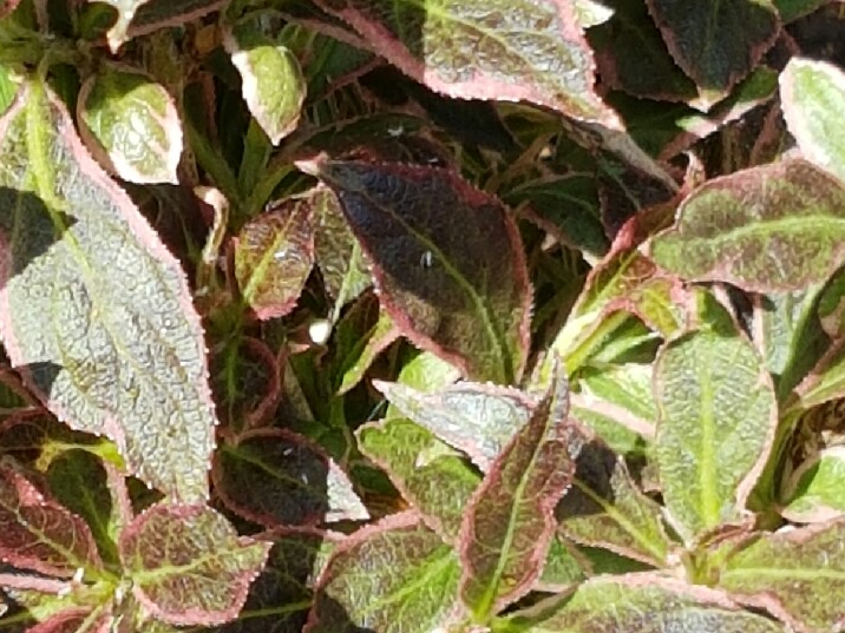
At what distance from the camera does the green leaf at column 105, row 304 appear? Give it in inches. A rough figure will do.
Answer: 12 inches
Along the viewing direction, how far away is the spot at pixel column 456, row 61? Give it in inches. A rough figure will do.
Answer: 11 inches
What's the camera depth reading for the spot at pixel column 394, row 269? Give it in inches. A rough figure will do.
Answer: 12 inches
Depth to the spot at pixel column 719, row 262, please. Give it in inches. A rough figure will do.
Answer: 12 inches
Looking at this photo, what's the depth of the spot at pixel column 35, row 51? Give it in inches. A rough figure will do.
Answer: 12 inches
